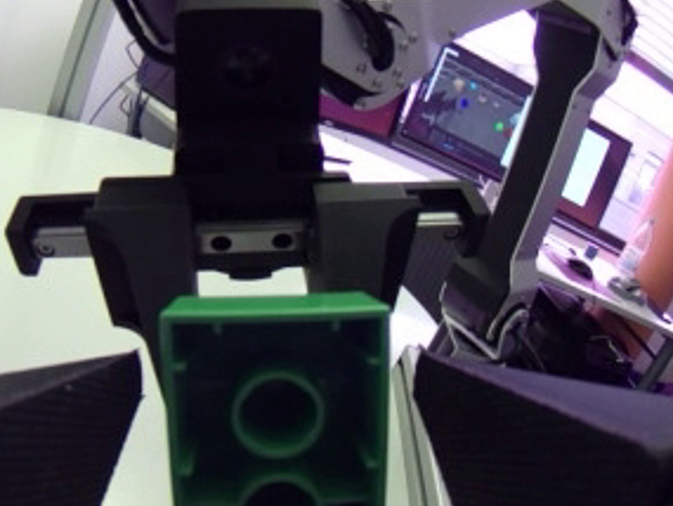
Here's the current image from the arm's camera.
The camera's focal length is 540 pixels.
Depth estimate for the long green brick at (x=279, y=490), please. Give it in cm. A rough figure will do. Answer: ~9 cm
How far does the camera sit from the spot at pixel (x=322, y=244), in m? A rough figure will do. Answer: ~0.15 m
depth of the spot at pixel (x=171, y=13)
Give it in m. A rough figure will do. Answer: ~0.18 m
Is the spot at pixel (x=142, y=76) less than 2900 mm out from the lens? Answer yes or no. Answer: yes
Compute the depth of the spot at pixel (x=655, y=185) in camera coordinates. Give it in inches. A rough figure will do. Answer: ~78 in
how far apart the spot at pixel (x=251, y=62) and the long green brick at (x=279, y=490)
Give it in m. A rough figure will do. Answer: ~0.12 m
